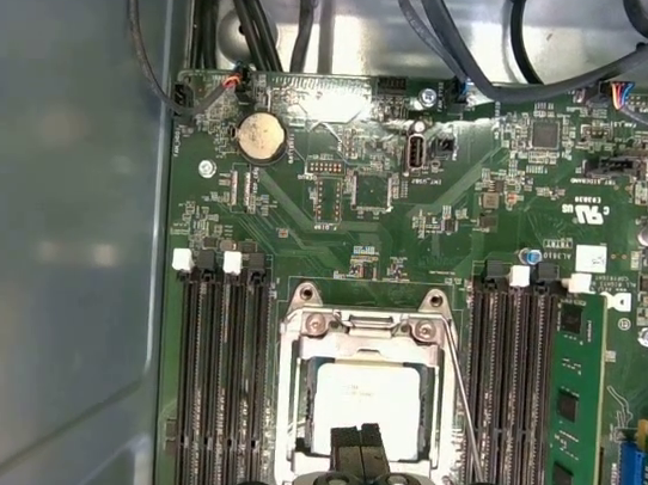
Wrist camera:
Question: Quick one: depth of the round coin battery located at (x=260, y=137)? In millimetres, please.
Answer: 202 millimetres

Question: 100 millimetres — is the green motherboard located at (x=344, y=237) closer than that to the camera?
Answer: no

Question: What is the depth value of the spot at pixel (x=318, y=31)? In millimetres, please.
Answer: 225 millimetres

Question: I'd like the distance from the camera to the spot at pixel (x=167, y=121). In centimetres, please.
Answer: 20.7 centimetres

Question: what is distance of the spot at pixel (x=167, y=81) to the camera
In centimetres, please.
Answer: 20.3 centimetres

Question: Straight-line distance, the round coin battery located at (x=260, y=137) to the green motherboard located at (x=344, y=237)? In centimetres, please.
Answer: 5.5 centimetres

